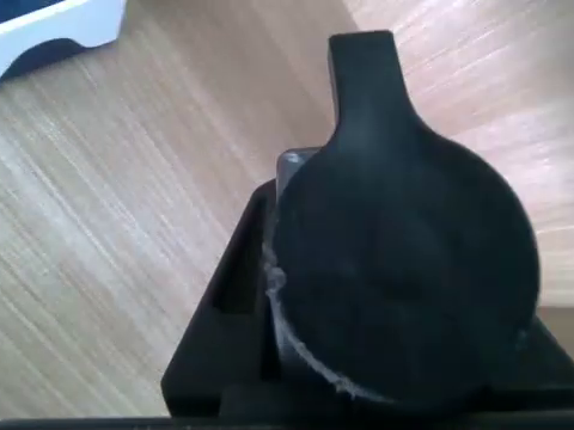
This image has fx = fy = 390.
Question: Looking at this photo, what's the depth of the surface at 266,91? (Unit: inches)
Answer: The camera is 13.4 in from the surface at 266,91.

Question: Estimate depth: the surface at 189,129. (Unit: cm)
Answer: 29.4 cm, roughly.

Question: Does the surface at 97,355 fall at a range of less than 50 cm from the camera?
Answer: Yep

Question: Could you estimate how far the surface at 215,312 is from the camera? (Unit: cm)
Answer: It's roughly 8.3 cm from the lens.

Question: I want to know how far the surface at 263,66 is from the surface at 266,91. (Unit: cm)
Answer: I'd say 2.3 cm.

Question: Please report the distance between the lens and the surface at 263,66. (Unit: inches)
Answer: Estimated at 13.5 in.

